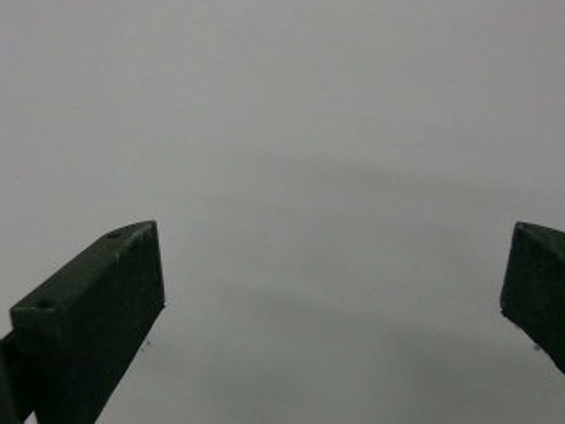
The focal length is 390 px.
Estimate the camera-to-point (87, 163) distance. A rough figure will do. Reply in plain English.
About 17 cm.
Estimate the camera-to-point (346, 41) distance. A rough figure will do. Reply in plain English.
About 22 cm.
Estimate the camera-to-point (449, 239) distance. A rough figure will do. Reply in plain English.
About 14 cm.
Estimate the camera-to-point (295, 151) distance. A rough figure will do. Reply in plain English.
About 17 cm.
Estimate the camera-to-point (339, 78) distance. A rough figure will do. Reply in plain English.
About 20 cm.
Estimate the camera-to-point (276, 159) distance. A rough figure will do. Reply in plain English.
About 17 cm.
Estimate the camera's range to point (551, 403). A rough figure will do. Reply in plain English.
I'd estimate 11 cm.
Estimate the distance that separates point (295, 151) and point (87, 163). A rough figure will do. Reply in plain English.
Close to 9 cm.
